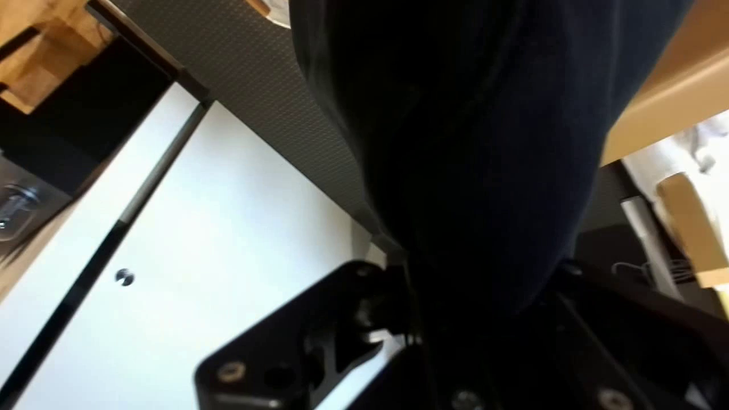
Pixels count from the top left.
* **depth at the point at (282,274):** 5.8 feet.
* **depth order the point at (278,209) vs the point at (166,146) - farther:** The point at (278,209).
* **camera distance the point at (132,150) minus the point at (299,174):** -2.4 feet.
